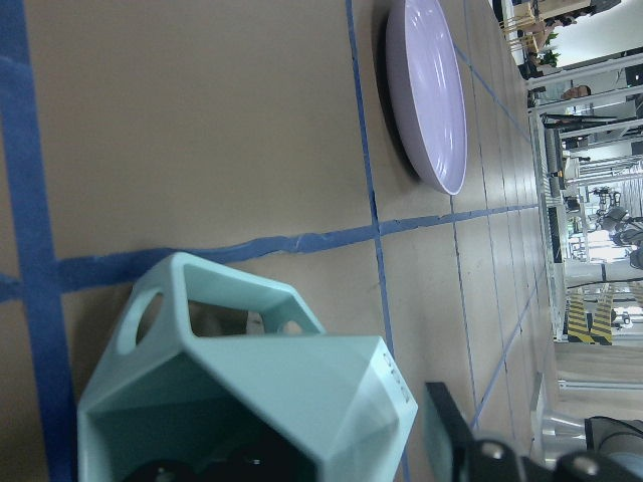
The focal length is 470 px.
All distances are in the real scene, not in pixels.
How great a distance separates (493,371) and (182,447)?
24.29 inches

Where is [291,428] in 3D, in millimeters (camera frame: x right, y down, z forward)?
(-7, 41, 102)

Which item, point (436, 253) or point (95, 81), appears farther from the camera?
point (436, 253)

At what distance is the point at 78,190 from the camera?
5.52 inches

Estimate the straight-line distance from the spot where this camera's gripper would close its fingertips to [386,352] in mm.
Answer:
36

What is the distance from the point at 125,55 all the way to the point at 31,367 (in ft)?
0.342

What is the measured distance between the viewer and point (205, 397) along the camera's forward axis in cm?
16.9

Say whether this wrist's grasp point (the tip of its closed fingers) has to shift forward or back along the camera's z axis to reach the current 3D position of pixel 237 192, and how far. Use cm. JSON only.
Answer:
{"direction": "forward", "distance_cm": 4.6}

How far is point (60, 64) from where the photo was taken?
0.456 feet

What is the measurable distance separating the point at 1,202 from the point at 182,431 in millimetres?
92

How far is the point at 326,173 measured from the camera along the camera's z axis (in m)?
0.281

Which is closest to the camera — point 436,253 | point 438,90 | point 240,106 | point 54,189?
point 54,189

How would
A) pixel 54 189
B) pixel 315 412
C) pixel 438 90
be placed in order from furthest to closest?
pixel 438 90 > pixel 54 189 > pixel 315 412

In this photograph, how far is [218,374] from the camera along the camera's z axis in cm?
10.8

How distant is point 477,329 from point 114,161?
1.822 feet

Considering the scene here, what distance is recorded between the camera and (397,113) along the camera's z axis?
0.374 meters

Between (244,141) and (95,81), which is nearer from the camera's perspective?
(95,81)

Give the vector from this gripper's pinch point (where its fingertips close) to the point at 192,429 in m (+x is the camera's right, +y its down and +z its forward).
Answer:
(-0.059, 0.008, 0.004)

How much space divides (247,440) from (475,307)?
539 millimetres

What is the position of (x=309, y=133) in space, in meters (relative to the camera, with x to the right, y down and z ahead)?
(-0.008, -0.063, 0.268)

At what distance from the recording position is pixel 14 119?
12.5 cm

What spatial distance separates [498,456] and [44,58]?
164 millimetres

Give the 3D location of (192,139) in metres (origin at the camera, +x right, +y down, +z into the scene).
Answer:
(-0.052, -0.041, 0.185)

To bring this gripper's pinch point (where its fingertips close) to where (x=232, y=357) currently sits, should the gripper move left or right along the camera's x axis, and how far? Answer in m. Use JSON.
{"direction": "left", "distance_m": 0.035}

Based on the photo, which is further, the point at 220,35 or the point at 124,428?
the point at 220,35

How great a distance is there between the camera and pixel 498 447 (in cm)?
11.7

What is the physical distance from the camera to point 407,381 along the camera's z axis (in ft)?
1.201
